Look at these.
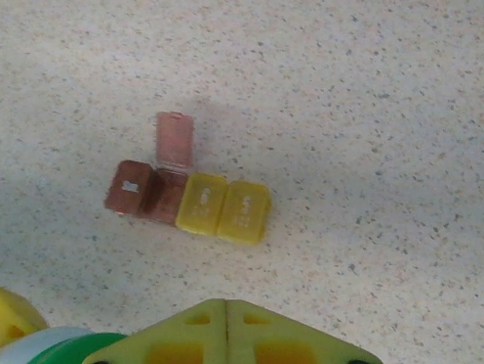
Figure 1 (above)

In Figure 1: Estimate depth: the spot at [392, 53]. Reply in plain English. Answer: Roughly 29.8 cm from the viewpoint.
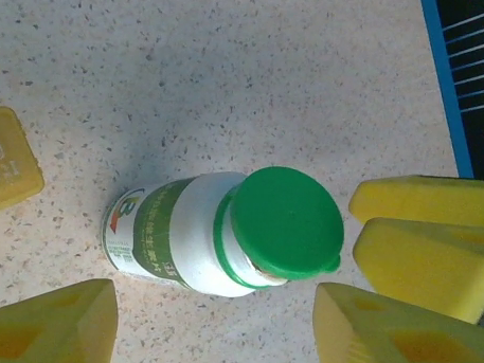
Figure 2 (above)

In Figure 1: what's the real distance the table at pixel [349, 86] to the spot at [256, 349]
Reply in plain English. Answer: About 26.1 cm.
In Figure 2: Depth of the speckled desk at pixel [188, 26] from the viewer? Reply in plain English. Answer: Roughly 26.4 cm.
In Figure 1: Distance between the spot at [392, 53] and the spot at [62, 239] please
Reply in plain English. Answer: ~29.6 cm
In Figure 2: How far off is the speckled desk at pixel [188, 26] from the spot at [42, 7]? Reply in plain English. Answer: Best guess: 9.4 cm.
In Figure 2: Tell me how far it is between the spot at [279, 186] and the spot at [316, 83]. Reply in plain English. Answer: It comes to 22.3 cm.
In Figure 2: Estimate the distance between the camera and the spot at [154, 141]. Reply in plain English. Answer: 23.9 cm from the camera.
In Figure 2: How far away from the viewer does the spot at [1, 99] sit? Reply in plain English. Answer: 18.6 cm.
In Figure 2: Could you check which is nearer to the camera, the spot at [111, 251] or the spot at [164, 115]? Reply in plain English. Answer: The closer one is the spot at [111, 251].
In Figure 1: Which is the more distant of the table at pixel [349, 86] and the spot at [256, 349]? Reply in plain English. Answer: Looks like the table at pixel [349, 86].
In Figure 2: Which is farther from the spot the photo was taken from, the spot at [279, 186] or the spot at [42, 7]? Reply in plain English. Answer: Probably the spot at [42, 7].
